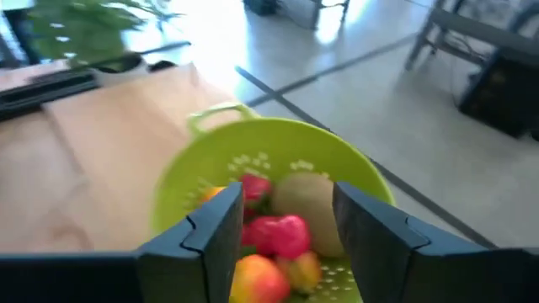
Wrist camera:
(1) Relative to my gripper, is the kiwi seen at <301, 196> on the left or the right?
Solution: Right.
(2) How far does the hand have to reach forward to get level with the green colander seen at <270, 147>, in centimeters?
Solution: 12.3 centimeters.
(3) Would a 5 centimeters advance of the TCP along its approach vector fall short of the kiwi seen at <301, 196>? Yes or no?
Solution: Yes.
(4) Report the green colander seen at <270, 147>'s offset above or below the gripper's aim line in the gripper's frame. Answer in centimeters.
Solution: 2.4 centimeters down.
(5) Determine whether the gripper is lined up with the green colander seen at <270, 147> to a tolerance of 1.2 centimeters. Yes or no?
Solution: No.
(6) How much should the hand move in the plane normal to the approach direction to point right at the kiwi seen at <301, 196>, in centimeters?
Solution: 1.3 centimeters right, 3.8 centimeters down.
